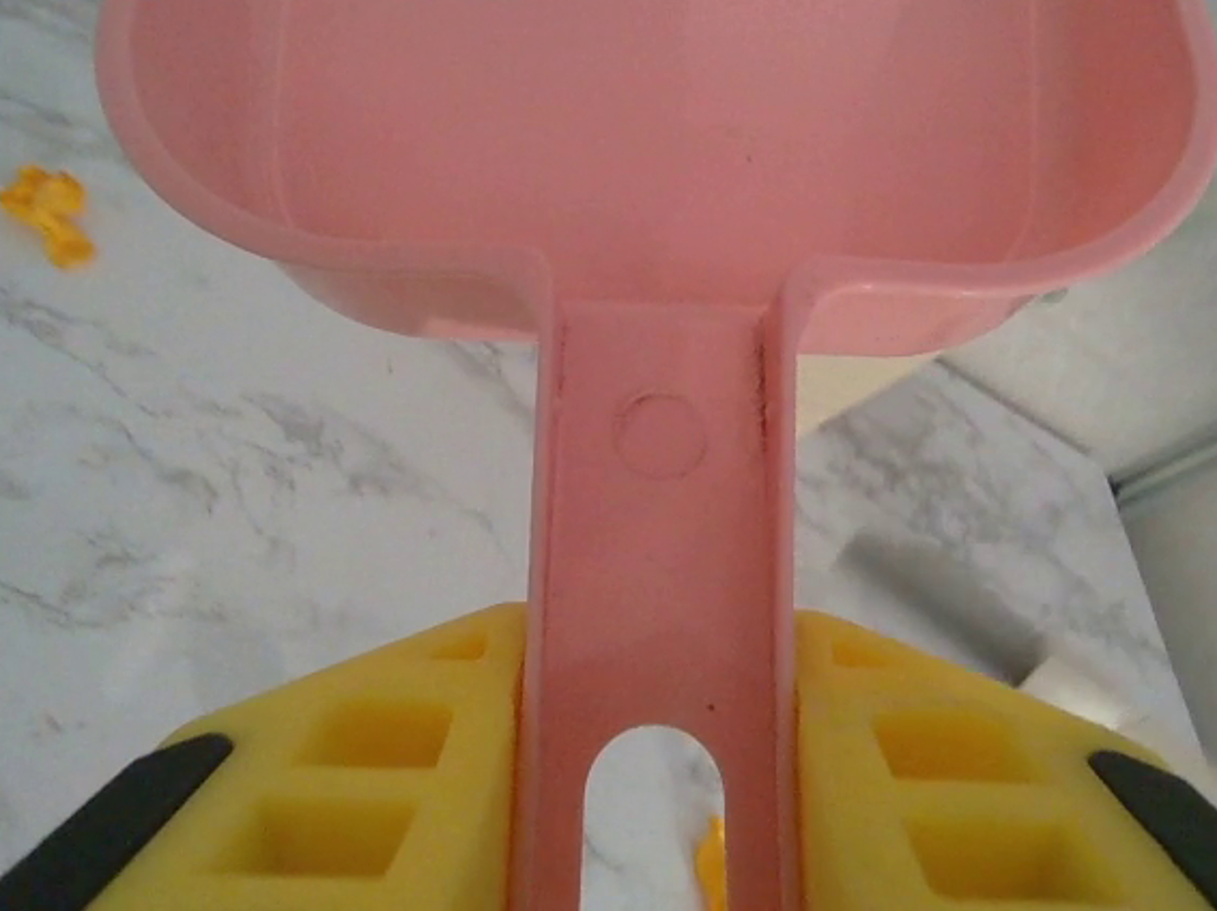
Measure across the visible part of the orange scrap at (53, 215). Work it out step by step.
Physical size: about 2.7 cm
Edge pixels: (37, 231), (83, 188)
Size in pixels = sqrt((83 - 37)^2 + (231 - 188)^2) = 63 px
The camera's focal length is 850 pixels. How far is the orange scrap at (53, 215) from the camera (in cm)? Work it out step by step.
Distance from the camera = focal length * physical size / size in pixels = 850 * 2.7 / 63 = 36.4 cm
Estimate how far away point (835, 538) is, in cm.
59.1
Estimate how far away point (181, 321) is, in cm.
39.0
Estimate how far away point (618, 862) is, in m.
0.377
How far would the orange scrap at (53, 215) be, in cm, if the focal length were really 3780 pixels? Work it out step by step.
Distance from the camera = focal length * physical size / size in pixels = 3780 * 2.7 / 63 = 162.0 cm
